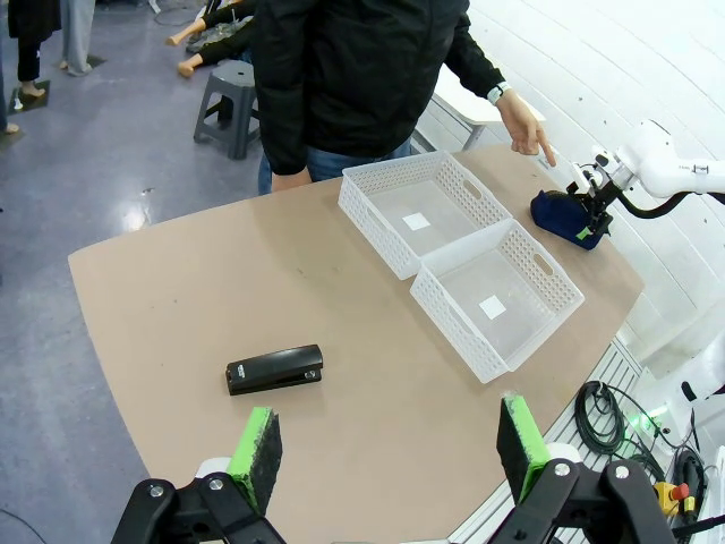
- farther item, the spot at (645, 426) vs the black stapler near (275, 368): the spot at (645, 426)
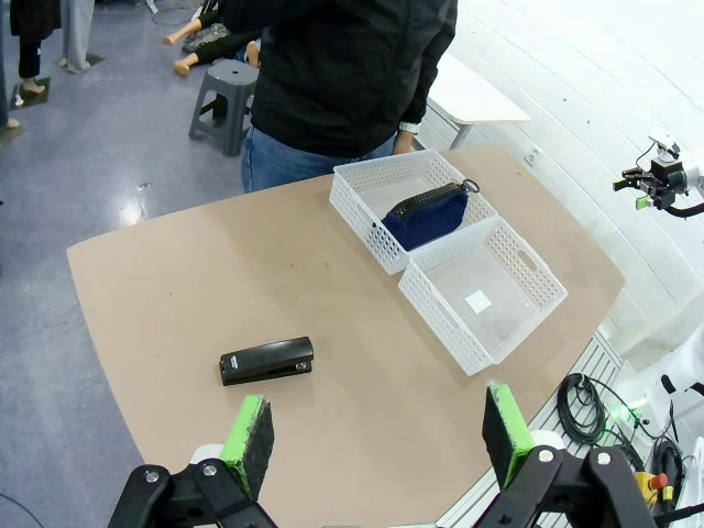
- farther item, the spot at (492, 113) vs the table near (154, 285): the spot at (492, 113)
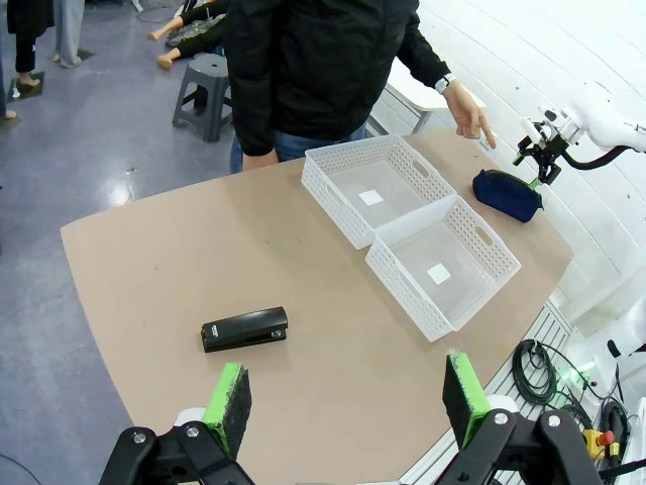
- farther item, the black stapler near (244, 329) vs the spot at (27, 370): the spot at (27, 370)
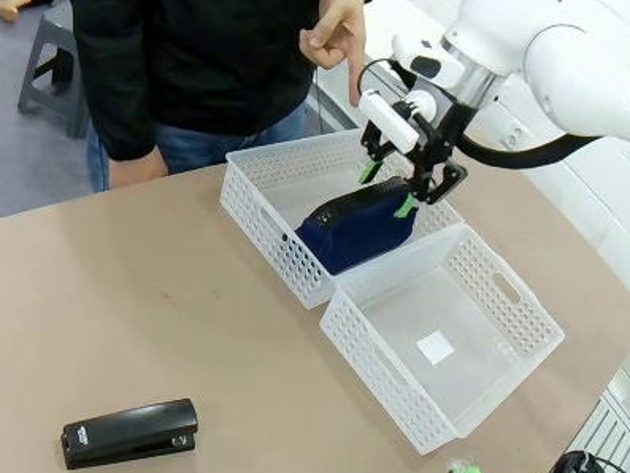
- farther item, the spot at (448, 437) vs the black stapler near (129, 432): the spot at (448, 437)
